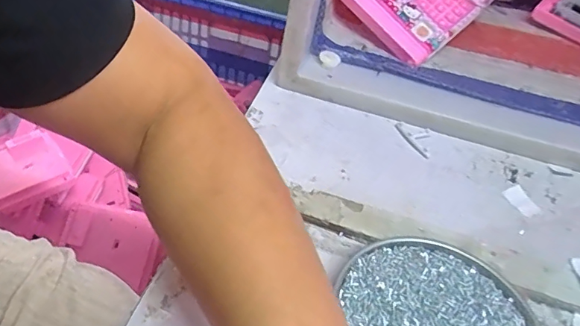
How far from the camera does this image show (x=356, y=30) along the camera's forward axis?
0.579m

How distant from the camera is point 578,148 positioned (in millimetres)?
487

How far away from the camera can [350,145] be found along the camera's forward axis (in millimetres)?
473

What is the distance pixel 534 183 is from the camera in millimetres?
470

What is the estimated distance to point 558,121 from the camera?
1.666 ft

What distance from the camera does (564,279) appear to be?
1.307ft

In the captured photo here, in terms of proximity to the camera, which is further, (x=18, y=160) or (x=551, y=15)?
(x=18, y=160)

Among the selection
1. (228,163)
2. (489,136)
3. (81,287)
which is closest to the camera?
(228,163)

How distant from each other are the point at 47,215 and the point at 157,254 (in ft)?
0.722

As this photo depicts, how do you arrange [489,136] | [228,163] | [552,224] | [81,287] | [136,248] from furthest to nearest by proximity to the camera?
[136,248] > [489,136] > [552,224] > [81,287] > [228,163]

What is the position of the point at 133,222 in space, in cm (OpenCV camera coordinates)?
(-26.0, 9.9, 76.1)

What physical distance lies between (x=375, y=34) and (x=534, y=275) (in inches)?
11.82

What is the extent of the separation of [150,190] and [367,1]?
0.391 m

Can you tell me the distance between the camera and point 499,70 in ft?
1.870

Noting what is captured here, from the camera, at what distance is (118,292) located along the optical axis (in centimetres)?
41.4

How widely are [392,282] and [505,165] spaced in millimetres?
199

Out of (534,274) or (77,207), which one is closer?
(534,274)

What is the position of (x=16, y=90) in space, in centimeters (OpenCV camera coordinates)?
(-14.0, -3.7, 22.6)

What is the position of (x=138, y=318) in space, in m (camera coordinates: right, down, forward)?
(-0.108, 0.109, 0.328)

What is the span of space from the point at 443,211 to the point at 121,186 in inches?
24.83

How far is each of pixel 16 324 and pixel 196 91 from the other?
0.840 feet

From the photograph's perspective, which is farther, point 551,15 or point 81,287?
point 551,15

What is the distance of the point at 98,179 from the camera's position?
0.855 metres
